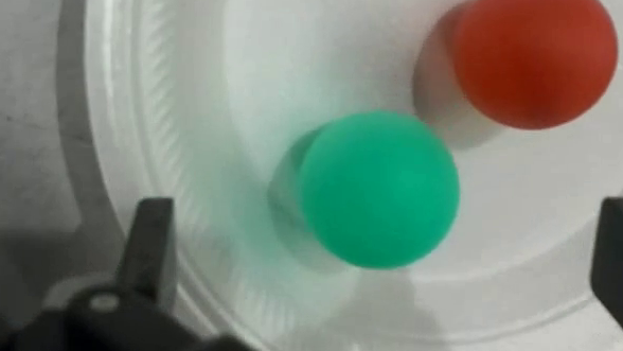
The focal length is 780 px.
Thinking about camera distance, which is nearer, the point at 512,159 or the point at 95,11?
the point at 95,11

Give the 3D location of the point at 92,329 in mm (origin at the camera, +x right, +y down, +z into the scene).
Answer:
(-31, 22, 108)

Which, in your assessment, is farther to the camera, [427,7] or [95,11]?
[427,7]

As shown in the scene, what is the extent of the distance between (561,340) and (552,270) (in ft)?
0.07

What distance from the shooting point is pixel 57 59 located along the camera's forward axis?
18.3cm

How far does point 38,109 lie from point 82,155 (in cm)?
1.6

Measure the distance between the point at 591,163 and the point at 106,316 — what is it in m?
0.18

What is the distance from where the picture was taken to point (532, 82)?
0.629 ft

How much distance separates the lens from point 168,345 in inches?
4.03

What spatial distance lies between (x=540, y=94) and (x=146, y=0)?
9.7cm

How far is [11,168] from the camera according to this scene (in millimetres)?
187

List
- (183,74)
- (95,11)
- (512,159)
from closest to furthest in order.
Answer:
(95,11), (183,74), (512,159)

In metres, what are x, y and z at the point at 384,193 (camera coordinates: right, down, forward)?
(0.017, 0.004, 0.188)

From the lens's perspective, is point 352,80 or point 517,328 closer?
point 352,80

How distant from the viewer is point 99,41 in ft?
0.54

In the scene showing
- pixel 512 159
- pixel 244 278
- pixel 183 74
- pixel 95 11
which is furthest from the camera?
pixel 512 159

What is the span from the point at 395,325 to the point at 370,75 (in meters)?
0.07

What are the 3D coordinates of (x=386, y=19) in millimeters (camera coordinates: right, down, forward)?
(20, -42, 211)

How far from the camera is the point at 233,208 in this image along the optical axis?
206mm

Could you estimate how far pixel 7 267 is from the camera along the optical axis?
0.20 m

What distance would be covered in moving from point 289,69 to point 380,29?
28 mm

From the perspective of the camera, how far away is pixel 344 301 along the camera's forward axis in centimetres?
22.8

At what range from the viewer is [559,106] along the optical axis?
196mm
